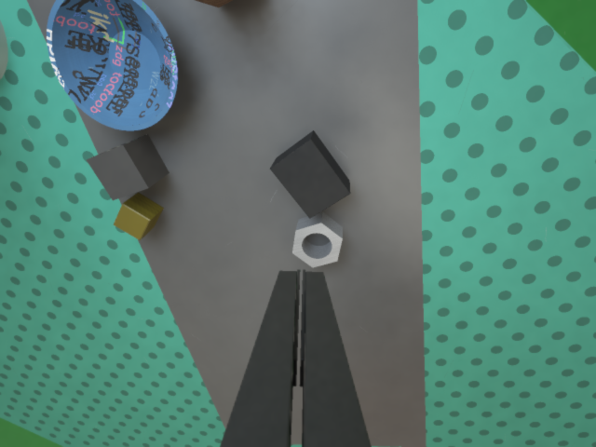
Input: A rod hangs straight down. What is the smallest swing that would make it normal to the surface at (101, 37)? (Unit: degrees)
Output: 47 degrees
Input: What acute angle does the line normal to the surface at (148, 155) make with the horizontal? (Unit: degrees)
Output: 0 degrees
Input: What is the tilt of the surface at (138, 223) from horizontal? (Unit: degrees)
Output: 0 degrees
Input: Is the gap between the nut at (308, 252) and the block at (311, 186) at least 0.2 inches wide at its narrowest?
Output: yes
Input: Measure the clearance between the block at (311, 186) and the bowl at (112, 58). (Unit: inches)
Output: 3.1 inches
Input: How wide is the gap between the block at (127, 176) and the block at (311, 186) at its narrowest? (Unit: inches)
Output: 3.7 inches
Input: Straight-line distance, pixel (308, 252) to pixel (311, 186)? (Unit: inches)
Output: 2.6 inches
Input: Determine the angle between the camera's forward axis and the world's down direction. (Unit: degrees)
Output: 29 degrees
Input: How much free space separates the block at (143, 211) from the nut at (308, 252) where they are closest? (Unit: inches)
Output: 4.7 inches
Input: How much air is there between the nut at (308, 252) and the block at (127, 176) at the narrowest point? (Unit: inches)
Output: 4.6 inches
